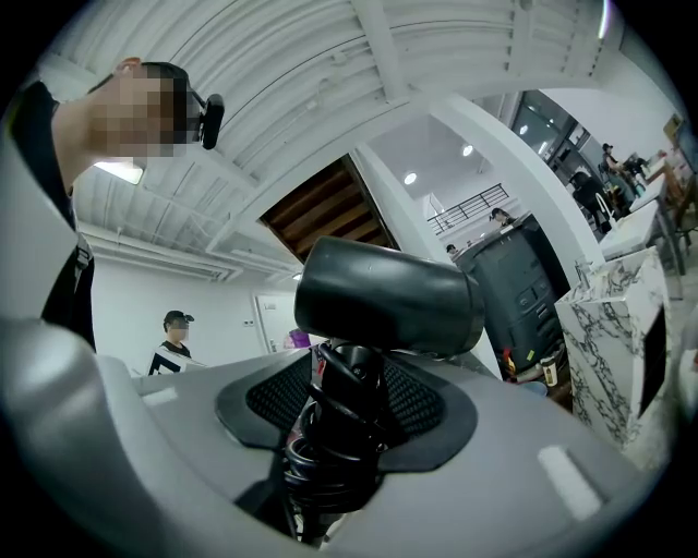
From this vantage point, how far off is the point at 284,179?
56.9 inches or so.
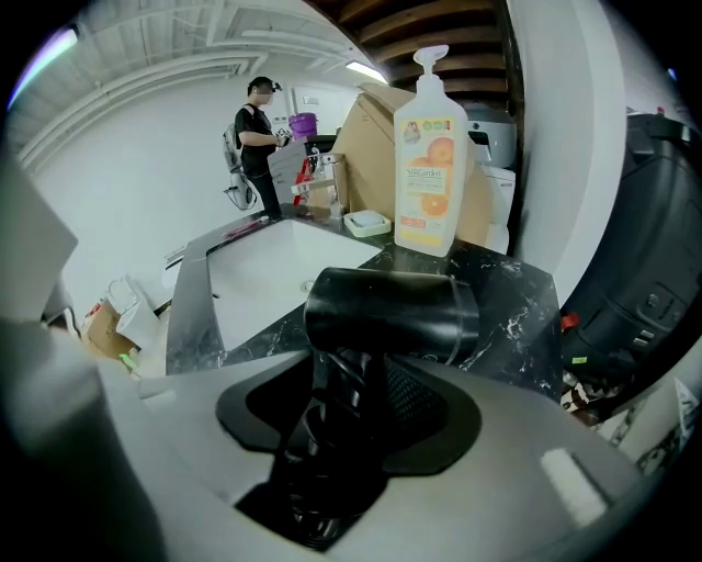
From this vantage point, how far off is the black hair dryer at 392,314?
4.0 inches or so.
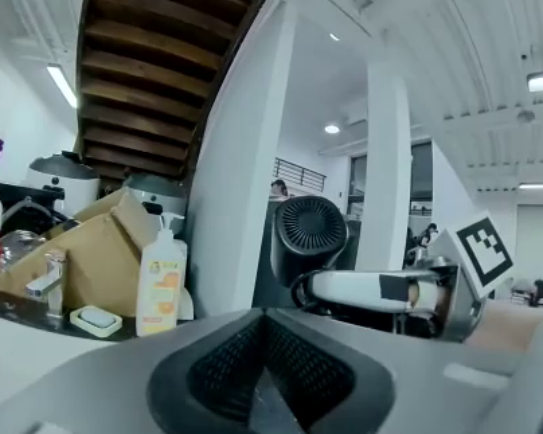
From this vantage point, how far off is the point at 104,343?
13.2 inches or so.
